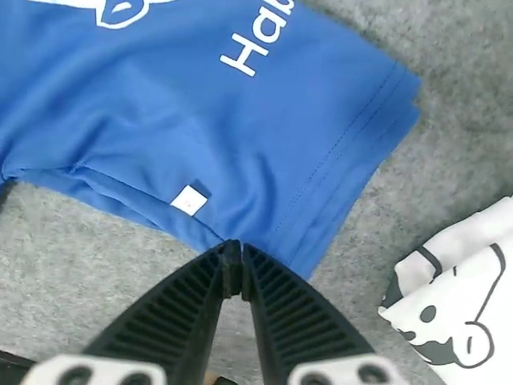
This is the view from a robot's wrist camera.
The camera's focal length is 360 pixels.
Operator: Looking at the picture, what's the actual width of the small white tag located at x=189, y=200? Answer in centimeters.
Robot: Somewhere near 1.5 centimeters.
